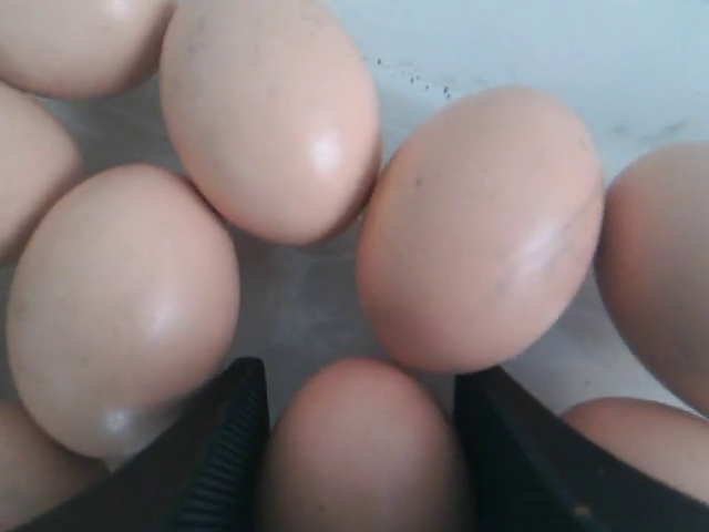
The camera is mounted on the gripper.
- what depth is the spot at [134, 272] at
Use cm. Format: JSON
- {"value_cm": 9.2}
- Relative to the spot at [193, 191], how far back does the spot at [602, 104] sit (cm)? Format: JSON
- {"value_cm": 3.2}
- Estimate how far from the lens the spot at [117, 216] is. Use cm. Format: JSON
- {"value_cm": 9.5}
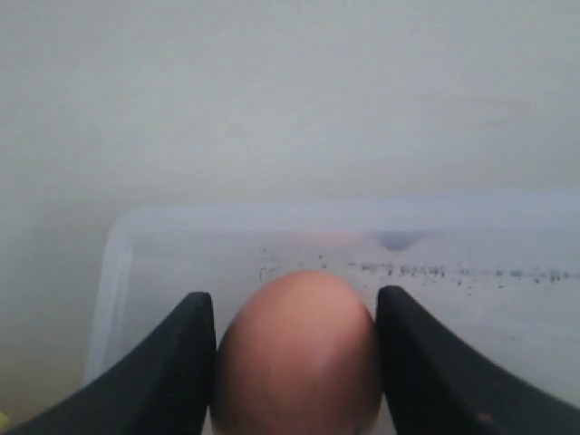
- what depth is the spot at [393, 116] at
Use cm. Format: JSON
- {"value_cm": 14.5}
- Estimate how far from the lens the spot at [170, 19] is. Use cm. Format: JSON
- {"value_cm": 20.8}
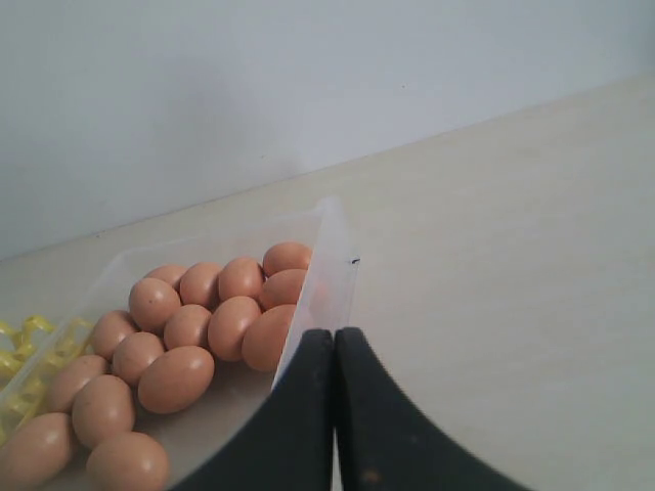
- what depth is the spot at [284, 128] at
Use cm. Format: JSON
- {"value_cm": 69.0}
- Estimate how far from the lens the spot at [517, 422] is. Use cm. Format: JSON
- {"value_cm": 31.1}
